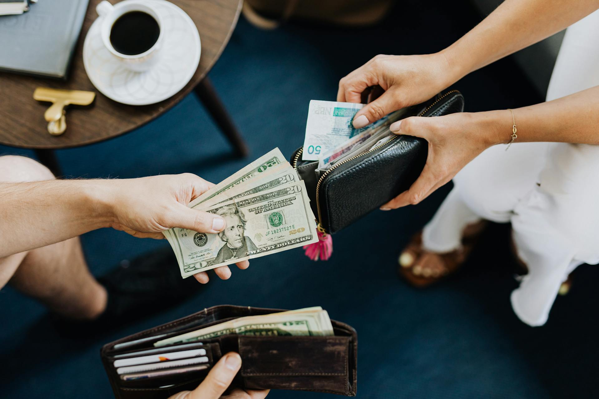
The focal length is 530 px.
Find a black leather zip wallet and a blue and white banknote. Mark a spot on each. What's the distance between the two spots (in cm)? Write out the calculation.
Black leather zip wallet: pixel (370, 171), depth ~ 55.2 cm
Blue and white banknote: pixel (330, 127), depth ~ 59.9 cm
Difference across the image ~ 6.5 cm
Depth difference = 59.9 - 55.2 = 4.7 cm
Straight-line distance = sqrt(difference across the image**2 + depth difference**2) = sqrt(6.5**2 + 4.7**2) = 8.0 cm
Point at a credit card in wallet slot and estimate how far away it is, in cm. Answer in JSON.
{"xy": [159, 358], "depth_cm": 54.4}
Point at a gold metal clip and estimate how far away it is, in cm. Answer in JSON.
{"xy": [60, 104], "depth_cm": 62.9}
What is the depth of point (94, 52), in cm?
63.7
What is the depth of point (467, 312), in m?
0.86
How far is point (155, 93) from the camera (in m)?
0.63
